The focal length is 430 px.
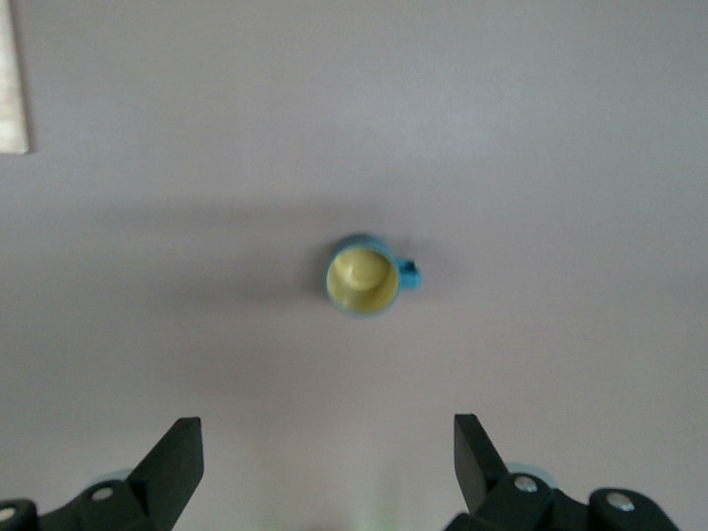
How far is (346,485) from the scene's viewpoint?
0.641m

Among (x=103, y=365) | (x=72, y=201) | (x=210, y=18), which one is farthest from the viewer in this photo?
(x=103, y=365)

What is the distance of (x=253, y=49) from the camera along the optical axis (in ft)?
1.628

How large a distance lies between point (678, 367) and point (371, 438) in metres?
0.441

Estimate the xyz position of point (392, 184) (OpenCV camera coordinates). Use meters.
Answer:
(0.044, -0.103, 0.532)

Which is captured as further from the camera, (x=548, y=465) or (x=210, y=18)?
(x=548, y=465)

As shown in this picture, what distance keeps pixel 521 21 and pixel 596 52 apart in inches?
3.78

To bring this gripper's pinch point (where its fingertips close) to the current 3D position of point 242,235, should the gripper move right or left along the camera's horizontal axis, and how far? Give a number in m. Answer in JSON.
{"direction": "left", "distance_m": 0.135}

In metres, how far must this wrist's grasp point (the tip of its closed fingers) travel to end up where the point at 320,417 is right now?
0.478

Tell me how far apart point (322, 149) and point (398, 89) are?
0.378 feet

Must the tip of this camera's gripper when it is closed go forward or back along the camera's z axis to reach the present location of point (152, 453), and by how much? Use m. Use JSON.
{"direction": "back", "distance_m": 0.038}

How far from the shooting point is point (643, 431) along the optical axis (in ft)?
2.010

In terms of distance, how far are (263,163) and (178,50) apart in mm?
160

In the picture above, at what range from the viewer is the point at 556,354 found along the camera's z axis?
585mm

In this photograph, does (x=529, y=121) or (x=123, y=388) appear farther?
(x=123, y=388)

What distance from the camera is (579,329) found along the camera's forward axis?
0.576 meters

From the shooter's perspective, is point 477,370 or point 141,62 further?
point 477,370

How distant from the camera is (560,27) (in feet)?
1.598

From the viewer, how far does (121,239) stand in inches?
21.76

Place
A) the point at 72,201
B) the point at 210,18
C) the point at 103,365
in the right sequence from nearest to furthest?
the point at 210,18 → the point at 72,201 → the point at 103,365

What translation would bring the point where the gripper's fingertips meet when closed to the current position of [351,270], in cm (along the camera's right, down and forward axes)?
(0.4, -5.6, 39.1)

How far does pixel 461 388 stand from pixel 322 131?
15.49 inches

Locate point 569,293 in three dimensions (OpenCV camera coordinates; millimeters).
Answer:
(281, 35, 564)

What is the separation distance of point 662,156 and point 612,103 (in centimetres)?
9.3

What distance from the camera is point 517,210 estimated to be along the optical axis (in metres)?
0.539

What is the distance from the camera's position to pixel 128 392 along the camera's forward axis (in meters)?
0.607

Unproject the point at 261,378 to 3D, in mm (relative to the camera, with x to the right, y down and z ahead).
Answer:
(-133, 157, 599)
